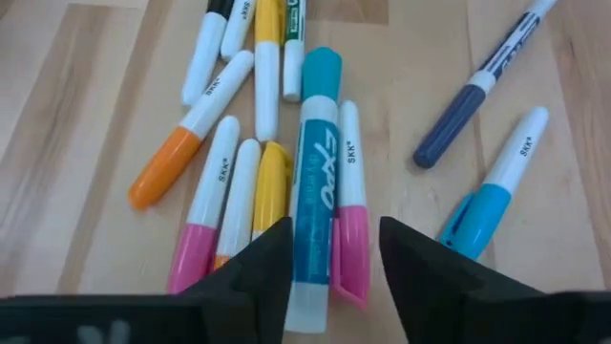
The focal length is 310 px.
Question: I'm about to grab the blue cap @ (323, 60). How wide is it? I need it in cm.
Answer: Somewhere near 1.7 cm.

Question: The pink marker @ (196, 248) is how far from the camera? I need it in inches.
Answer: Its depth is about 4.6 in.

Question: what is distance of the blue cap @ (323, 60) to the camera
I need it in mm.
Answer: It's 141 mm away.

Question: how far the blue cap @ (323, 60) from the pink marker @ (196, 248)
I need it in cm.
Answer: Looks like 9.7 cm.

